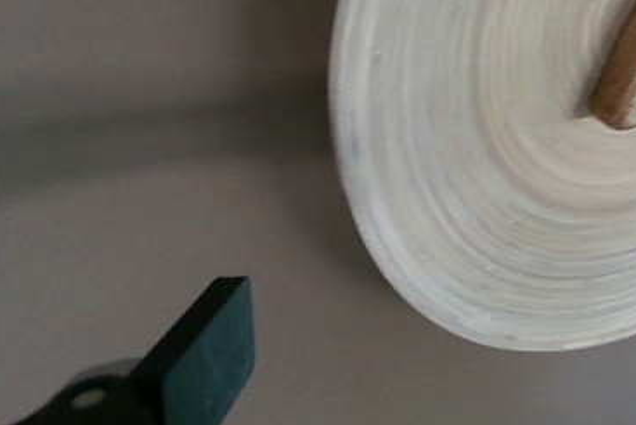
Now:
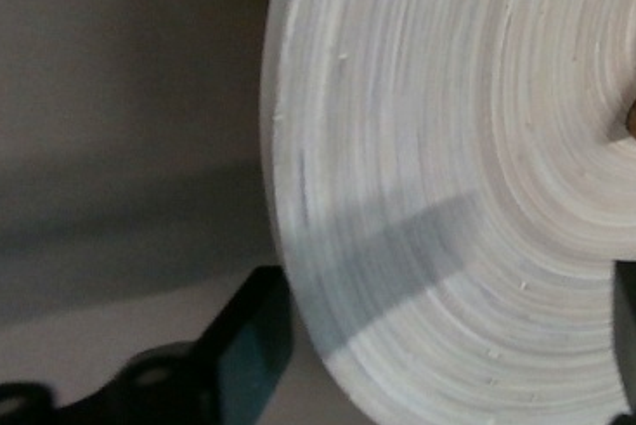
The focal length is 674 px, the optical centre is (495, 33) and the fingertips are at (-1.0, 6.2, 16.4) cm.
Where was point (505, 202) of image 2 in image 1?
[494, 158]
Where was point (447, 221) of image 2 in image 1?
[451, 167]
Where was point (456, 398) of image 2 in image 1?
[460, 294]
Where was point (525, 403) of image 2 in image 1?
[515, 308]
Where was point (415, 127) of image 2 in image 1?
[426, 100]
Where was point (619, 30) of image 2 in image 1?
[577, 36]
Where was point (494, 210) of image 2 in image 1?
[486, 163]
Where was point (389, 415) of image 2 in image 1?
[411, 294]
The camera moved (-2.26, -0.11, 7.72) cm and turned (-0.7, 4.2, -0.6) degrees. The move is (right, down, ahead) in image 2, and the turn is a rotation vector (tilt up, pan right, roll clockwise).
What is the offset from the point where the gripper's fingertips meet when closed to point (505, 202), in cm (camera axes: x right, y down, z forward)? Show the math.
Same point in image 1: (494, 158)
Lens distortion: small
Without the rotation = (494, 158) rotated by (0.7, -4.2, 0.6) degrees = (443, 150)
Shift in x = 443 - 505 = -62 px
Pixels from centre = 443 - 495 = -52 px
Depth = (focal length × move right - pixels from centre × move ahead) / shift = (674 × (-2.26) - (-52) × 7.72) / (-62) = (-1523.24 - (-401.44)) / (-62) = -1121.8 / (-62) = 18.1 cm
Right of the camera = (x - centre x) × depth / focal length = (505 - 495) × 18.1 / 674 = 0.3 cm
Down from the camera = (y - centre y) × depth / focal length = (202 - 33) × 18.1 / 674 = 4.5 cm
From the fingertips = (right, down, depth) - fingertips = (0.3, 4.5, 18.1) - (-1.0, 6.2, 16.4) = (1.3, -1.7, 1.7) cm
Would closing now pinch that exact spot? no
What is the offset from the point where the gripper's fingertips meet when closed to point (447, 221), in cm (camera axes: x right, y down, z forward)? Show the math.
Same point in image 1: (451, 167)
Lens distortion: small
Without the rotation = (451, 167) rotated by (0.7, -4.2, 0.6) degrees = (400, 159)
Shift in y = 159 - 221 = -62 px
Pixels from centre = 159 - 33 = 126 px
Depth = (focal length × move down - pixels from centre × move ahead) / shift = (674 × (-0.11) - 126 × 7.72) / (-62) = (-74.14 - 972.72) / (-62) = -1046.86 / (-62) = 16.9 cm
Right of the camera = (x - centre x) × depth / focal length = (447 - 495) × 16.9 / 674 = -1.2 cm
Down from the camera = (y - centre y) × depth / focal length = (221 - 33) × 16.9 / 674 = 4.7 cm
From the fingertips = (right, down, depth) - fingertips = (-1.2, 4.7, 16.9) - (-1.0, 6.2, 16.4) = (-0.2, -1.5, 0.5) cm
Would closing now pinch that exact spot? maybe
